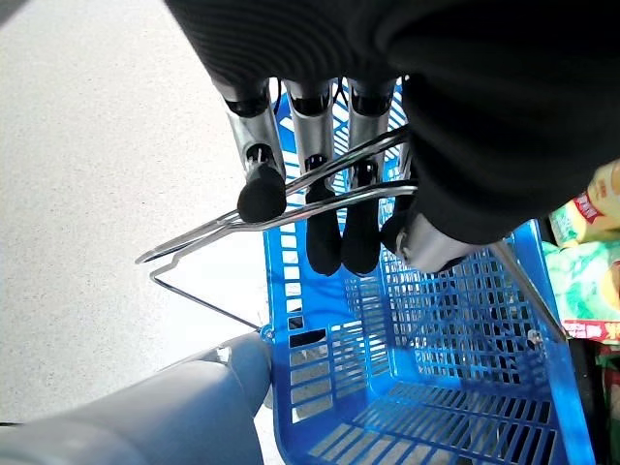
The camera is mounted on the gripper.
the point at x=329, y=193 distance from viewpoint:
5.3 inches.
real distance the point at x=395, y=238 to the point at x=329, y=193:
1.5 inches.
the point at x=395, y=238 z-depth:
4.5 inches.
d(the point at x=480, y=192, the point at x=369, y=200):
2.5 inches.
the point at x=369, y=200 depth value:
4.8 inches.
the point at x=434, y=210 / the point at x=261, y=104 distance:
2.8 inches.
lens-to-point at x=366, y=194 distance:
4.3 inches.
the point at x=434, y=210 depth estimate:
2.8 inches.
